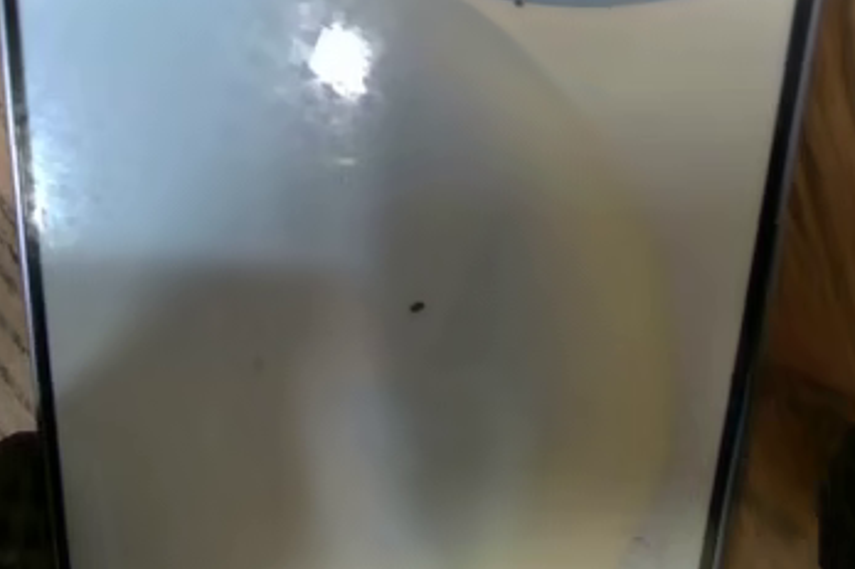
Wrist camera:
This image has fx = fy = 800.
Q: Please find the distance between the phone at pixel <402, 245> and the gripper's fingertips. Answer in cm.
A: 3.0 cm
